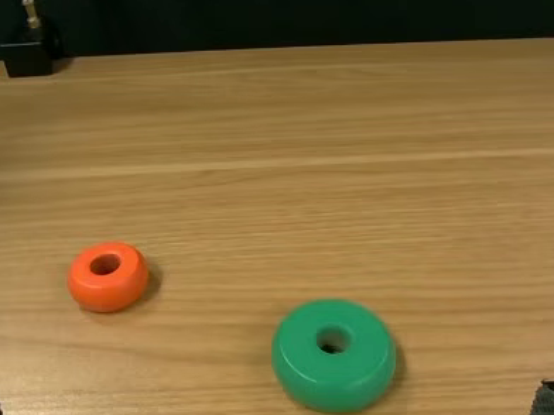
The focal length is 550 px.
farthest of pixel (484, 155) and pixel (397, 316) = pixel (484, 155)
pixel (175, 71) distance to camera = 0.560 m
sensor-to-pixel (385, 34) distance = 0.699 m
